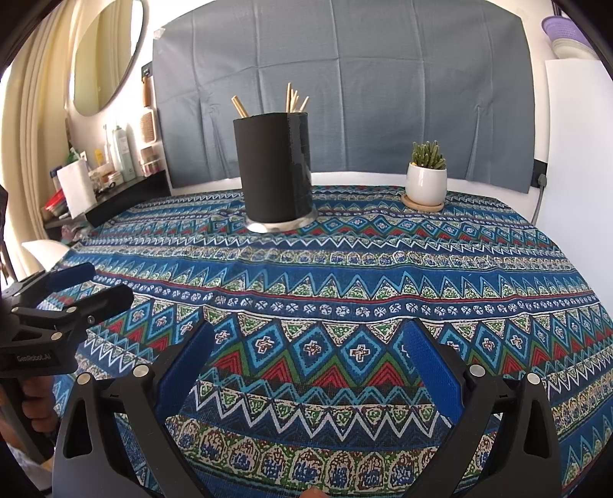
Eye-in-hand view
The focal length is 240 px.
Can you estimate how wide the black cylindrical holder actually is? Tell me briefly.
My estimate is 10 cm.
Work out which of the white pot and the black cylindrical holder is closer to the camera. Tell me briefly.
the black cylindrical holder
